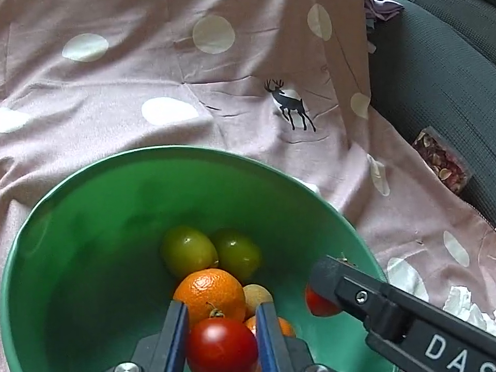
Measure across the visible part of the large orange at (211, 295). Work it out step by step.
Actual size ≈ 3.8 cm
Edges: (177, 299), (243, 292)
Size in the image = √((243 − 177)² + (299 − 292)²) = 66 px
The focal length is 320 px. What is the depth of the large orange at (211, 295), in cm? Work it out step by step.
Depth = focal length × actual size ÷ size in the image = 320 × 3.8 ÷ 66 = 18.4 cm
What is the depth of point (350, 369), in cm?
16.8
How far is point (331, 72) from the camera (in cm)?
46.8
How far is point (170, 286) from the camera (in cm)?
21.8
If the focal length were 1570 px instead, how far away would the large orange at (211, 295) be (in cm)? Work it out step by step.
Depth = focal length × actual size ÷ size in the image = 1570 × 3.8 ÷ 66 = 90.4 cm
